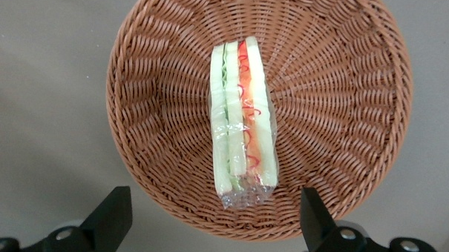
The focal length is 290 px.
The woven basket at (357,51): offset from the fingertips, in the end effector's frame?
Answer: Right: 13.4 cm, up: 7.9 cm, forward: 14.5 cm.
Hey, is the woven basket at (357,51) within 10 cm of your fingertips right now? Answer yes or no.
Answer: No.
